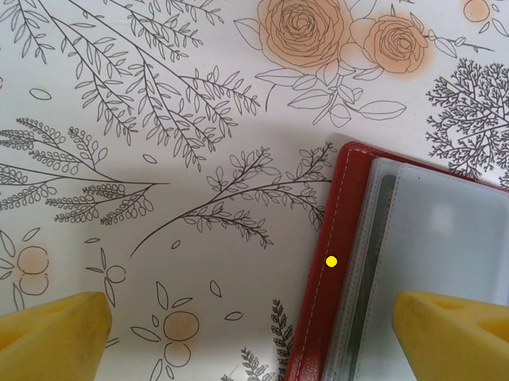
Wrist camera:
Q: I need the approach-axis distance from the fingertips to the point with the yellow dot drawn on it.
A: 0.023m
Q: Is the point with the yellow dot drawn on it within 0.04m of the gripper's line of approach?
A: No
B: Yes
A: B
